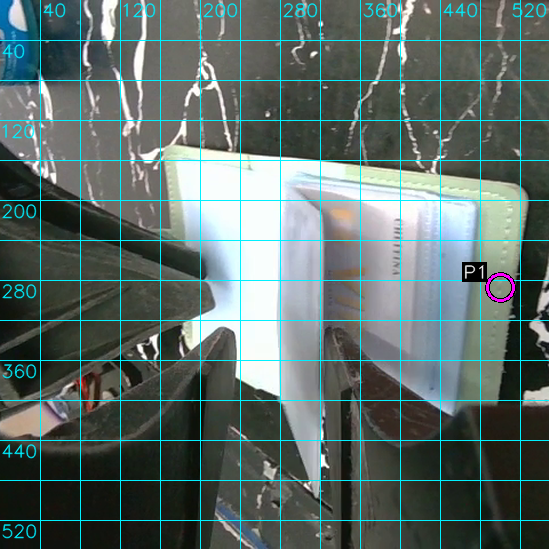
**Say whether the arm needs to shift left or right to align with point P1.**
Right, I think.

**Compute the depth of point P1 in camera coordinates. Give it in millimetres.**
139 millimetres.

